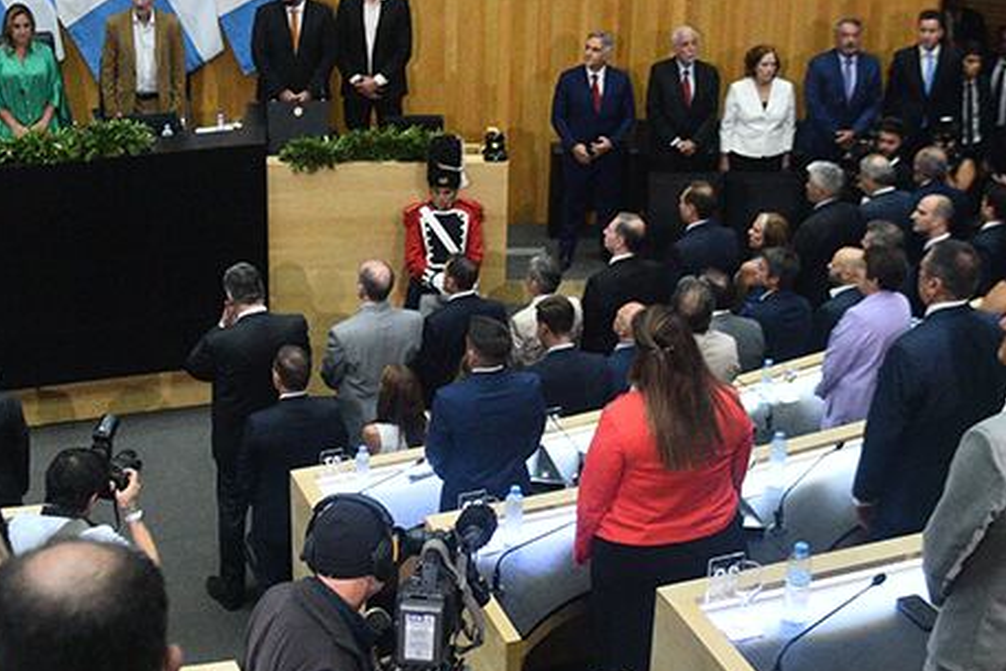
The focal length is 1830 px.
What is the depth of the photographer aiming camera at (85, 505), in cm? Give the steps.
Edge pixels: (9, 535), (154, 536)
True span ≈ 33.9 cm
Span in pixels = √((154 − 9)² + (536 − 535)²) = 145 px
Depth = focal length × true span ÷ span in pixels = 1830 × 33.9 ÷ 145 = 427.8 cm
